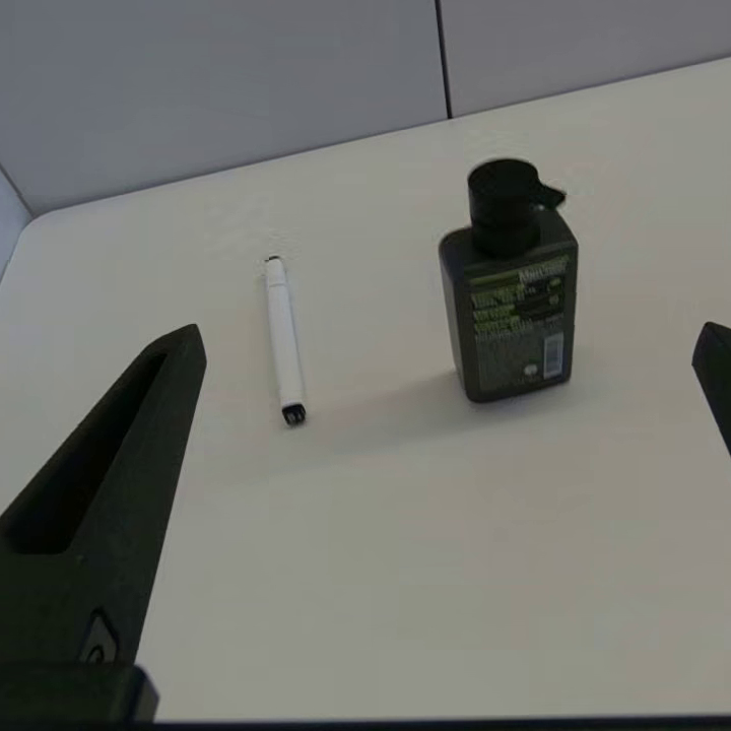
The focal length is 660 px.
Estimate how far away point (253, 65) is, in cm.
55.5
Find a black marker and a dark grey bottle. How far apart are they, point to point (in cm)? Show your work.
Black marker: at (282, 340), depth ≈ 43.1 cm
Dark grey bottle: at (509, 290), depth ≈ 31.9 cm
Gap across the image ≈ 13.3 cm
Depth gap = 43.1 − 31.9 = 11.2 cm
Total distance = √(gap across the image² + depth gap²) = √(13.3² + 11.2²) = 17.4 cm
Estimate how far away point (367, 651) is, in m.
0.297
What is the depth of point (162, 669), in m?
0.306
